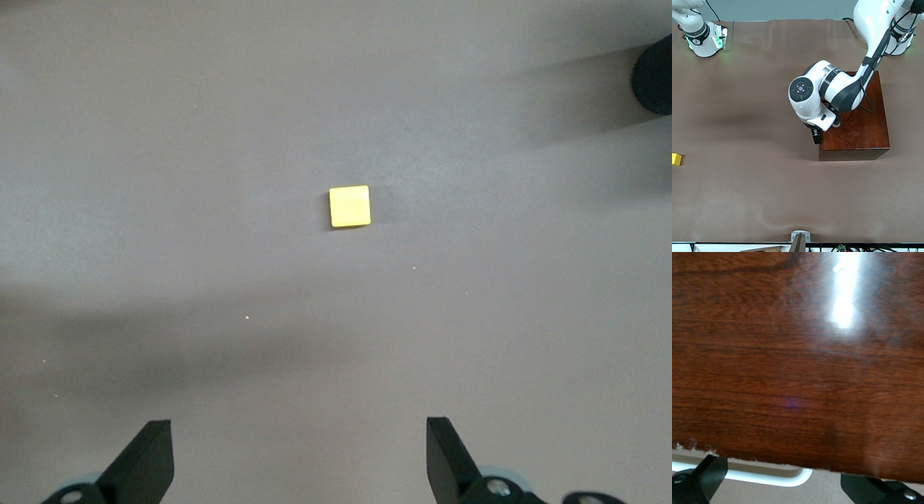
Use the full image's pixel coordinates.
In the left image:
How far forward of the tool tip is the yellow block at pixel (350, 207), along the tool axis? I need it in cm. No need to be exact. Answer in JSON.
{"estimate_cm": 40}
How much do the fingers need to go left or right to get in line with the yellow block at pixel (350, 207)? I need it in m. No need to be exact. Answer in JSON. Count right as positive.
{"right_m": 0.04}
